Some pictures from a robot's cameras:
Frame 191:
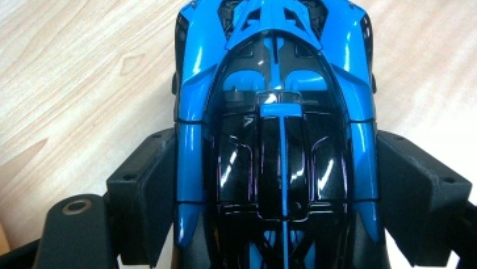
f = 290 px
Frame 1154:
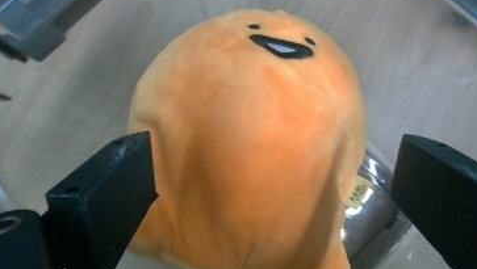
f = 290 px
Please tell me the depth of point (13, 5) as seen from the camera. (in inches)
5.0
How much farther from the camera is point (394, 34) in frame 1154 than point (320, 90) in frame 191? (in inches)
5.4
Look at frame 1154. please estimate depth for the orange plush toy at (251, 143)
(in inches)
4.3
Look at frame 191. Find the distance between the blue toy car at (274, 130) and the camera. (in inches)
3.2
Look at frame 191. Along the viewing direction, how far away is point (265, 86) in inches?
3.5
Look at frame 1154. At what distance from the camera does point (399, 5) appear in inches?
9.0
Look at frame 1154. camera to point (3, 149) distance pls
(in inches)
9.2
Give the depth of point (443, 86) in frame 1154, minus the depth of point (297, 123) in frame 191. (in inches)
5.2
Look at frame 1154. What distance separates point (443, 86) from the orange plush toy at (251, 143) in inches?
7.5
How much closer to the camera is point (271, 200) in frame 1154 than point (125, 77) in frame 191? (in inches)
3.6
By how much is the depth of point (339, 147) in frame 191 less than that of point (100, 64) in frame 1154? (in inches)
6.2
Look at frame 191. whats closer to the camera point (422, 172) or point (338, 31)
point (422, 172)
